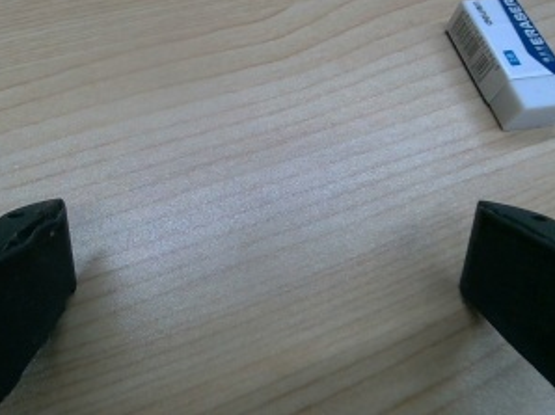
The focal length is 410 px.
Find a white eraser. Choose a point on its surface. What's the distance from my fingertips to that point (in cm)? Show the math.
Where the fingertips would meet: at (259, 218), depth ≈ 11.4 cm
White eraser: at (509, 56), depth ≈ 11.3 cm
Ahead = object depth - fingertip depth = 11.3 - 11.4 = -0.1 cm
Right of the fingertips ≈ 7.1 cm
Down from the fingertips ≈ -4.6 cm
Total distance = √(ahead² + right² + down²) = √((-0.1)² + 7.1² + (-4.6)²) = 8.5 cm
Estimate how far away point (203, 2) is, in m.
0.140
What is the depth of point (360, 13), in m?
0.138
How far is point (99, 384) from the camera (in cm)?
8.7
